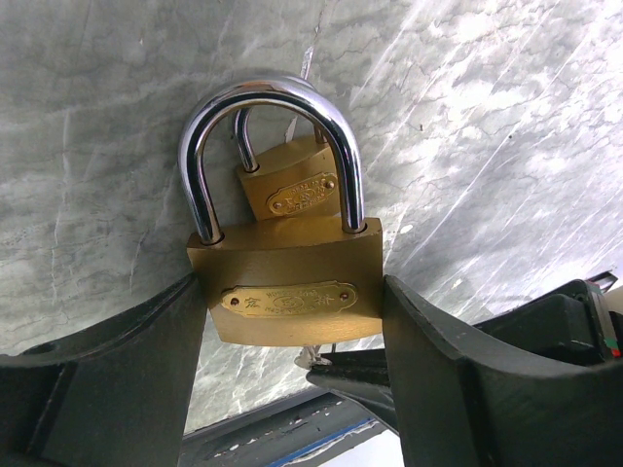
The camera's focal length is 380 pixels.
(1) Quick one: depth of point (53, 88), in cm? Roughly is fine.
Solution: about 9 cm
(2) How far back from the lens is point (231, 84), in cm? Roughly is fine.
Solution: about 10 cm
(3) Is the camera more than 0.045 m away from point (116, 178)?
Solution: yes
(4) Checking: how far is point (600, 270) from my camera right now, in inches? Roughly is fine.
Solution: about 20 in
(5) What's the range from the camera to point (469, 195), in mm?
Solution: about 218 mm
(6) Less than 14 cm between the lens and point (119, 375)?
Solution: yes
